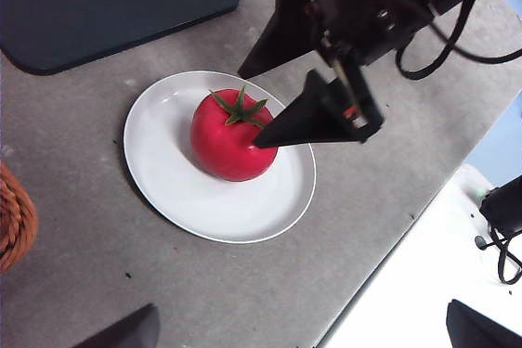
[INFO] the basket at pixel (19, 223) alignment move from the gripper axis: Left: 0.178 m; down: 0.028 m
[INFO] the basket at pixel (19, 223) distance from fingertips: 0.227 m
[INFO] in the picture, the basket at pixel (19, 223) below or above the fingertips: Above
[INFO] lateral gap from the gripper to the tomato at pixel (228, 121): Left: 0.066 m
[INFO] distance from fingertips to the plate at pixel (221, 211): 0.286 m
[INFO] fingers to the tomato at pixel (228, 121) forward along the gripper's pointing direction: 0.257 m
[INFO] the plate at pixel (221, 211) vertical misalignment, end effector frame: Down: 0.067 m
